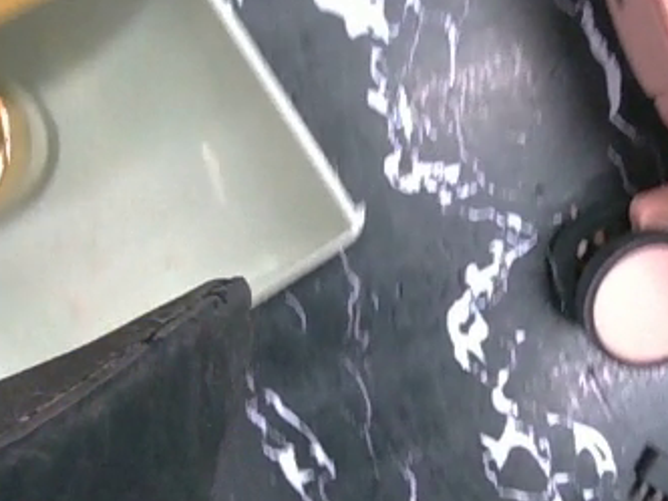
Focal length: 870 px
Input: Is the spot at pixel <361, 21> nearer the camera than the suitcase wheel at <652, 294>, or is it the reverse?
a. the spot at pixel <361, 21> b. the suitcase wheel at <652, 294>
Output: b.
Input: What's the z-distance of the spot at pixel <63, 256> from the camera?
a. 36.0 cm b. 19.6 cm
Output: a.
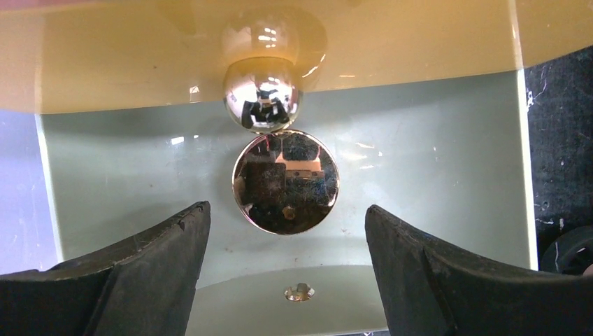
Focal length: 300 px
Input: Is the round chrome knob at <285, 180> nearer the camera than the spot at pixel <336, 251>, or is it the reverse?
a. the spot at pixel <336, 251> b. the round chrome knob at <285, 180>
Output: b.
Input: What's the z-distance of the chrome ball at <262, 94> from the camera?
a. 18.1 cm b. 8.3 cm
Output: b.
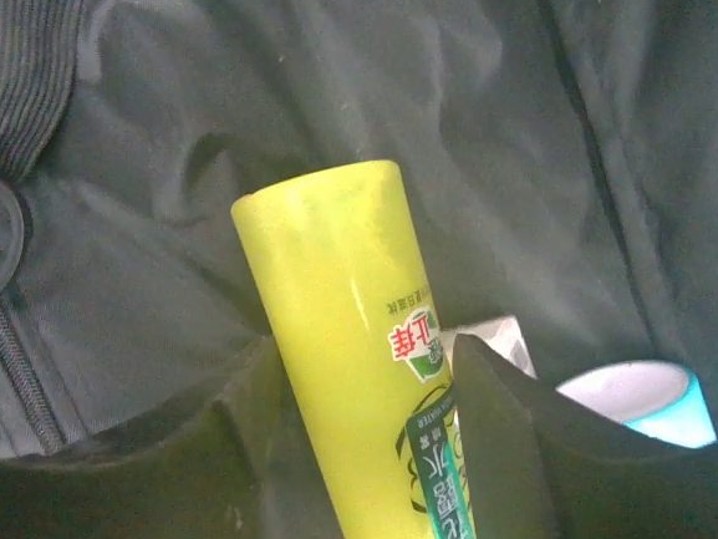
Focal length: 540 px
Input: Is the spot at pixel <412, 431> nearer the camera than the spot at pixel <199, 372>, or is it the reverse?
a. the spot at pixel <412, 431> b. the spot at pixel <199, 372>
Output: a.
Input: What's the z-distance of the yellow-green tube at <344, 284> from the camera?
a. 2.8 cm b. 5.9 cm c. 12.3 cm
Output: c.
